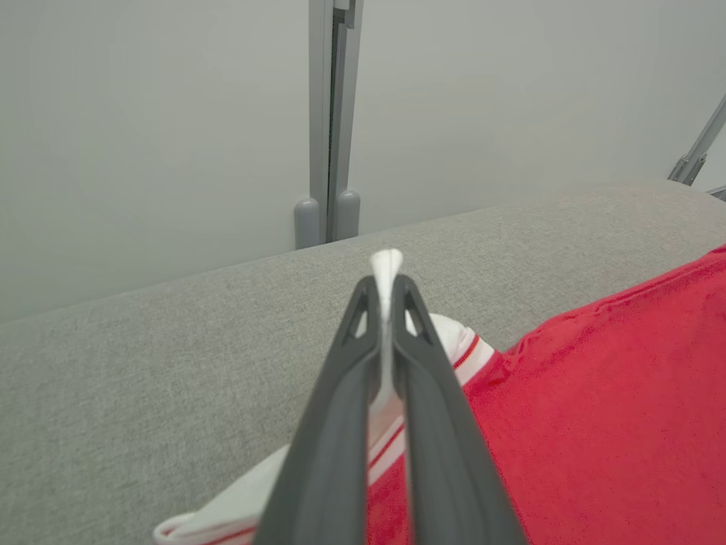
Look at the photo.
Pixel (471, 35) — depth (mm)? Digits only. 496
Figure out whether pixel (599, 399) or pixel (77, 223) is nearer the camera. pixel (599, 399)
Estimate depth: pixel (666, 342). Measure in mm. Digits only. 236
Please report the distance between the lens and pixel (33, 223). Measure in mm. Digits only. 456
